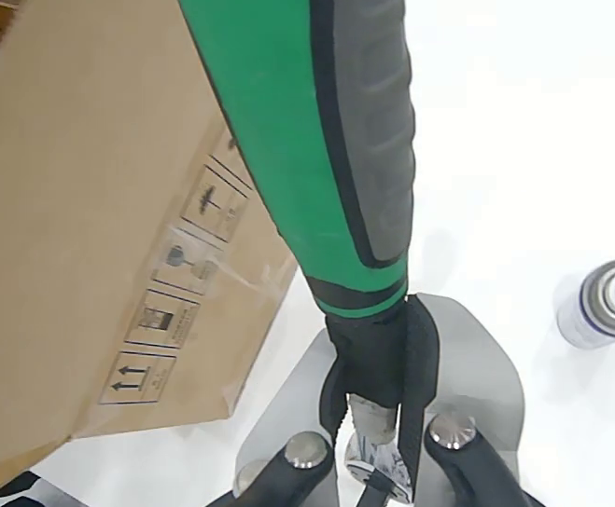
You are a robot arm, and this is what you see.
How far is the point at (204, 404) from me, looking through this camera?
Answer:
353 millimeters.
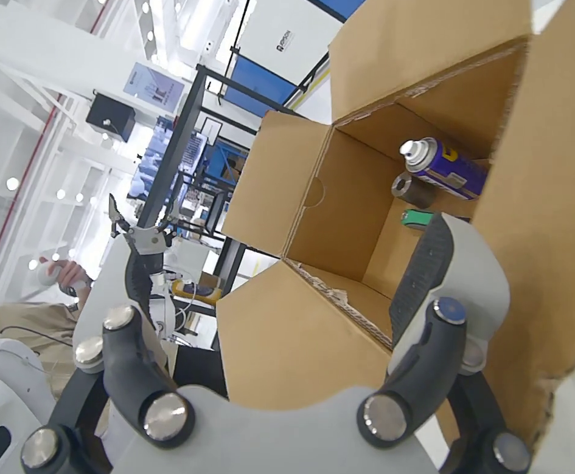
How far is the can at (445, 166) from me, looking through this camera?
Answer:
321 millimeters.
